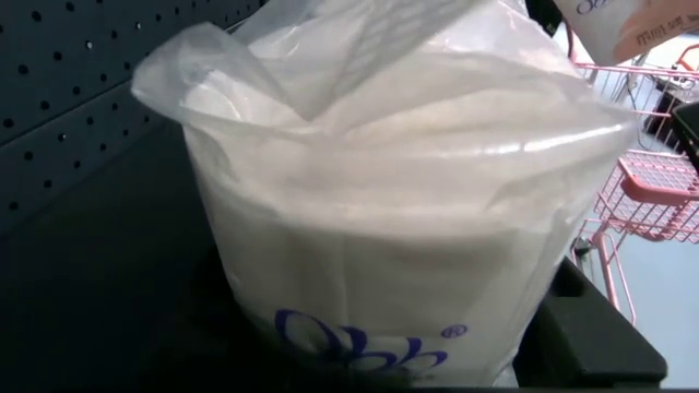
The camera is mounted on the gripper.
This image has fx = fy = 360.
Prompt: what depth is the point at (66, 129) at
[cm]
Response: The camera sees the point at (66, 129) at a depth of 27 centimeters.

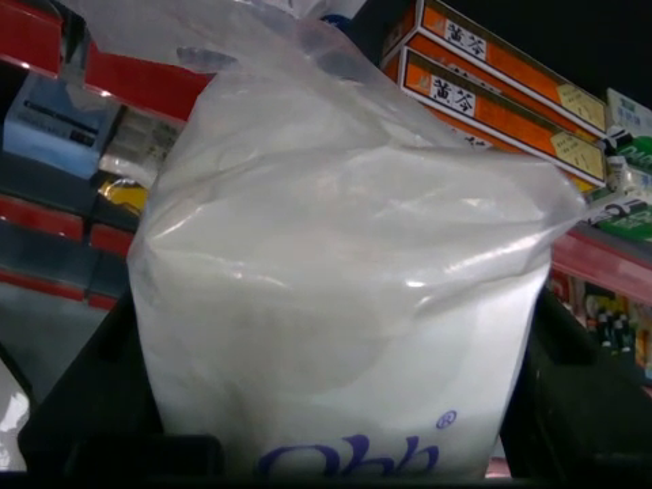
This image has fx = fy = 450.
Prompt: what depth is the point at (625, 213) at
[cm]
Response: The camera sees the point at (625, 213) at a depth of 39 centimeters.

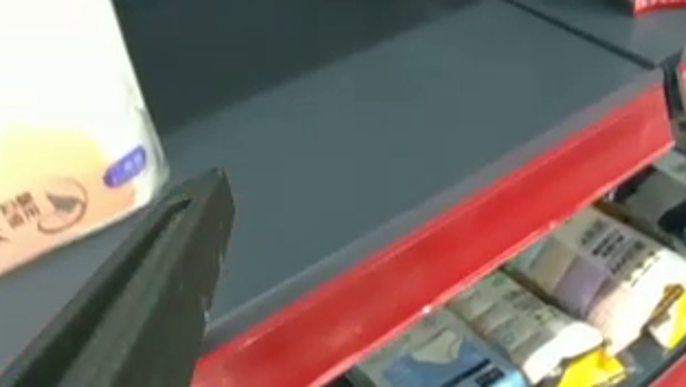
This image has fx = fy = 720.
Prompt: what depth is the point at (106, 62) at
[cm]
Response: The camera sees the point at (106, 62) at a depth of 32 centimeters.

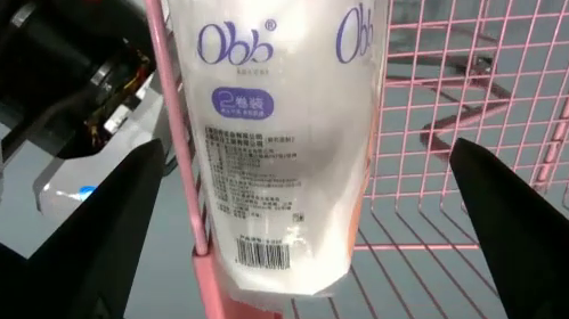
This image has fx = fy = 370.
Prompt: what depth is the point at (11, 37) at
[cm]
Response: The camera sees the point at (11, 37) at a depth of 60 centimeters.

